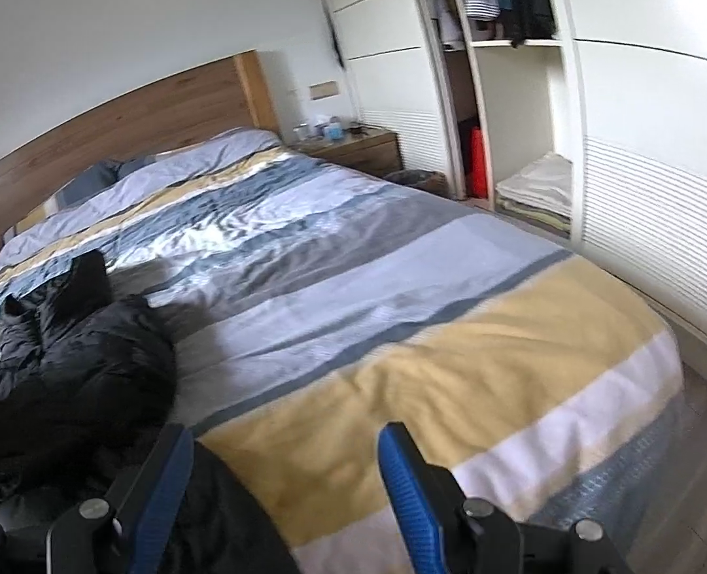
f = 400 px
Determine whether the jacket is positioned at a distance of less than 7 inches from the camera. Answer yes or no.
no

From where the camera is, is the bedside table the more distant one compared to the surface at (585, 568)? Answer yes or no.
yes

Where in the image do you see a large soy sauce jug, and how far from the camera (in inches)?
not in frame

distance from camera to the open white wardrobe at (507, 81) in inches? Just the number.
57.4

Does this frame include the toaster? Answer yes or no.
no

